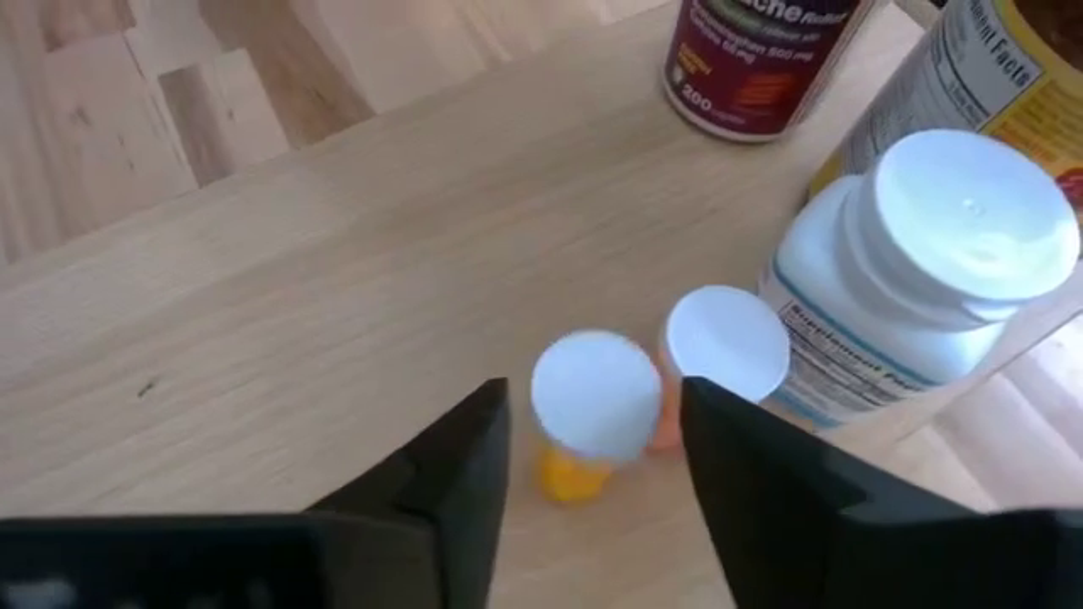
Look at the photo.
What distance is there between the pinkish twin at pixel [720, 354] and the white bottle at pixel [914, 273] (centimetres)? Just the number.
3.8
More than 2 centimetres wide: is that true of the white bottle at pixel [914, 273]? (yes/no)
Yes.
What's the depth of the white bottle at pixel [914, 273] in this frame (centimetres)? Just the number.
10.0
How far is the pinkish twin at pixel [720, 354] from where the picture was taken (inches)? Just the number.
4.4
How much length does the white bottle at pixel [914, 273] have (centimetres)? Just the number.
8.1
